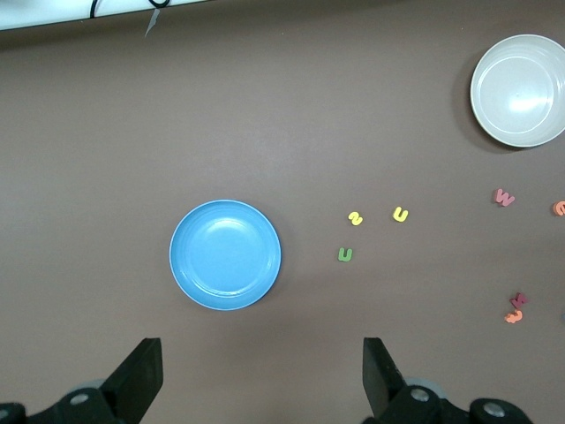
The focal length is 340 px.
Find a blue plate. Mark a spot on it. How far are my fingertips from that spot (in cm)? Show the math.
Where the fingertips would meet: pixel (263, 345), depth ≈ 16.4 cm
Blue plate: pixel (225, 254), depth ≈ 62.6 cm
Forward = object depth - fingertip depth = 62.6 - 16.4 = 46.2 cm
Right of the fingertips ≈ -9.9 cm
Down from the fingertips ≈ 0.9 cm
Straight-line distance = √(forward² + right² + down²) = √(46.2² + (-9.9)² + 0.9²) = 47.3 cm
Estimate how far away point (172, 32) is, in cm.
61.3
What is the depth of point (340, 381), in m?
0.65
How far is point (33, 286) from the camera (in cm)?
63.0
